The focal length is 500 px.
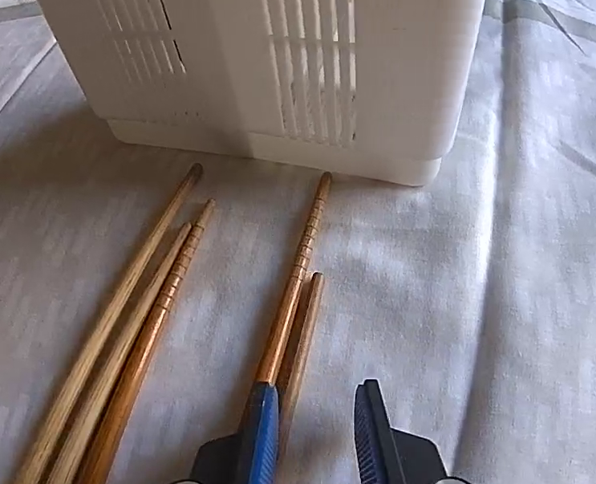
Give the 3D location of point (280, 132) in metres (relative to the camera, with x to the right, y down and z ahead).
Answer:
(-0.006, -0.036, 0.160)

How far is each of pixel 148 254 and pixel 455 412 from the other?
0.108m

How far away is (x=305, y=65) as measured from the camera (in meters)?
0.133

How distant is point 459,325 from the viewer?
0.140 meters

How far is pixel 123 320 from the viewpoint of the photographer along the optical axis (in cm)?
15.0

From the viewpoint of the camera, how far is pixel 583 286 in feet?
0.466

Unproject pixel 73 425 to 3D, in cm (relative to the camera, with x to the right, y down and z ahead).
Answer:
(-6.8, 5.3, 13.0)

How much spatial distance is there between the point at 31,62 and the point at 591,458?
31.9 cm

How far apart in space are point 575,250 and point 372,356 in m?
0.080

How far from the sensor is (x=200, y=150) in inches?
7.25

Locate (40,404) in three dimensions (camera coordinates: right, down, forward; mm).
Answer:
(-83, 50, 138)

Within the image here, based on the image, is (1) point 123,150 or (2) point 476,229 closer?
(2) point 476,229

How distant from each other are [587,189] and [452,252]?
0.064 m

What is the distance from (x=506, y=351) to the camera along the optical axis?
5.26 inches

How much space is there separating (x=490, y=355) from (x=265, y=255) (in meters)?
0.076

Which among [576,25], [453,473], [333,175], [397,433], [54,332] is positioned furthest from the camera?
[576,25]

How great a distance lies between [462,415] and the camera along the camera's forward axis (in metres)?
0.126

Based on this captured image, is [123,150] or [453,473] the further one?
[123,150]

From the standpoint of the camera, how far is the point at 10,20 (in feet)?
0.931

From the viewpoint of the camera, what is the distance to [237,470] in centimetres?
8.5

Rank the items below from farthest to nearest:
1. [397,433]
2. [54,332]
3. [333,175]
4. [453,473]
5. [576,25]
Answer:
[576,25] > [333,175] > [54,332] > [453,473] > [397,433]

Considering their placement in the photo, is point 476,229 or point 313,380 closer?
point 313,380

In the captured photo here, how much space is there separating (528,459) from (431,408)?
32mm
